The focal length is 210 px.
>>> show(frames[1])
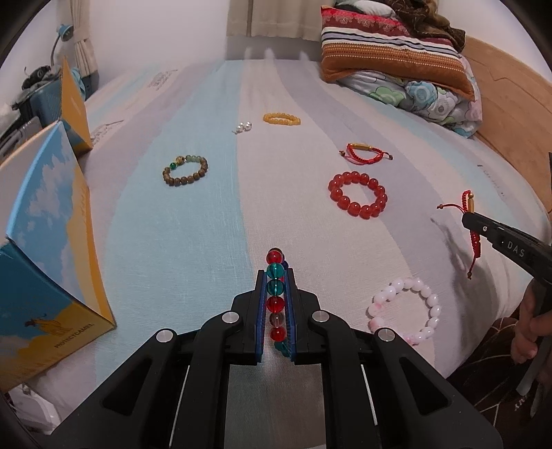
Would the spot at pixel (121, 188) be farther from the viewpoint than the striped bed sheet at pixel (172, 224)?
yes

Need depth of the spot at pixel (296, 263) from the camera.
0.175 metres, roughly.

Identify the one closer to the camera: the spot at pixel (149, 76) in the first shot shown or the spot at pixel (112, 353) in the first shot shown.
The spot at pixel (112, 353) in the first shot shown is nearer the lens.

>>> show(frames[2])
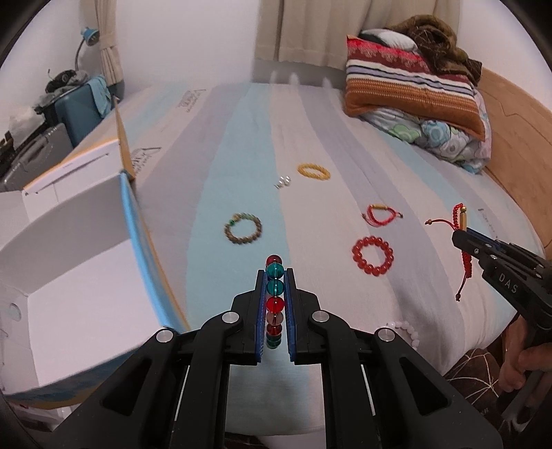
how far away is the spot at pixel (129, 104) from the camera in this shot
Roughly 0.755 metres from the viewpoint.

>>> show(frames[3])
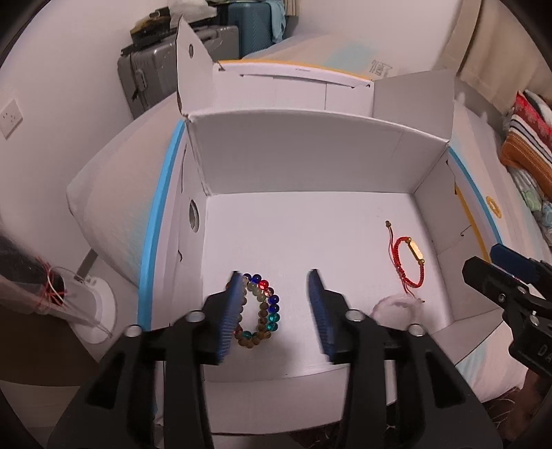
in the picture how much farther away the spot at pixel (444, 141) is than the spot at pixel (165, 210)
By about 0.076 metres.

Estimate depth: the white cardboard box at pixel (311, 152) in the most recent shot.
About 0.223 metres from the camera.

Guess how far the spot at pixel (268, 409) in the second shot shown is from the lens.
Approximately 0.171 metres.

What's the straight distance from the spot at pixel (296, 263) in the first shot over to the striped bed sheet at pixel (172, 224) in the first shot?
My estimate is 0.123 metres.

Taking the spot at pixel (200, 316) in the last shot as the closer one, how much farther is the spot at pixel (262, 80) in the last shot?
Estimated 0.260 metres.

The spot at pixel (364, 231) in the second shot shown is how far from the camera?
0.349 metres from the camera.

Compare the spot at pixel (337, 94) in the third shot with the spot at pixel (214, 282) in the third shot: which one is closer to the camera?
The nearer one is the spot at pixel (214, 282) in the third shot.

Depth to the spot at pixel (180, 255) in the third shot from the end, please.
It's 0.170 metres away.

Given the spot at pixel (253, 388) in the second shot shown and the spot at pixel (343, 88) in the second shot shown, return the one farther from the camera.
The more distant is the spot at pixel (343, 88) in the second shot shown.

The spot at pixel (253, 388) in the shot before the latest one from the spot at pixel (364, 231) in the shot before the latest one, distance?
Estimated: 0.299 metres.

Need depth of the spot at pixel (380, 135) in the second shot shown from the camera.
Maybe 0.723 metres.

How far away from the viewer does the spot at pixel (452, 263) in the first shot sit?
Estimated at 0.181 metres.

